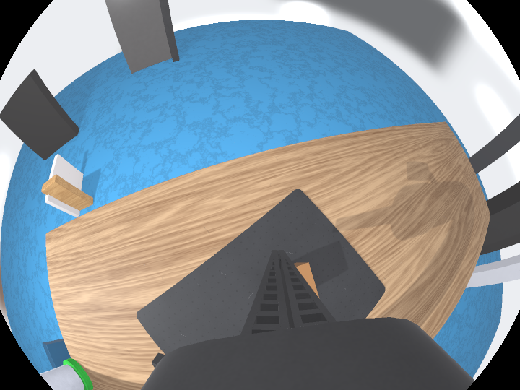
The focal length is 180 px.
Tell me the horizontal and vertical moves to align the end effector with pixel [360, 185]. Answer in a sentence.

Depth aside, aligning with pixel [360, 185] needs a move of 16.2 centimeters right and 7.3 centimeters up.

the 3d offset from hand to pixel [379, 195] in hand frame
Answer in a sentence.

The move that takes the tool tip to pixel [379, 195], in its own frame, is 20.7 centimeters right, 5.4 centimeters up and 14.2 centimeters forward.

How far ahead of the fingertips is pixel [360, 185], measured along the gripper's pointing direction? Answer in a sentence.

Along the gripper's pointing direction, pixel [360, 185] lies ahead of the fingertips by 14.5 centimeters.

How far does the hand have to reach forward to get level with pixel [221, 242]? Answer in a sentence.

Ignoring sideways offset, pixel [221, 242] is ahead of the fingertips along the gripper's pointing direction by 8.1 centimeters.

What lateral correction lines the TCP up with pixel [221, 242]? Answer in a sentence.

The lateral shift required before the jaws line up with pixel [221, 242] is 7.4 centimeters left.

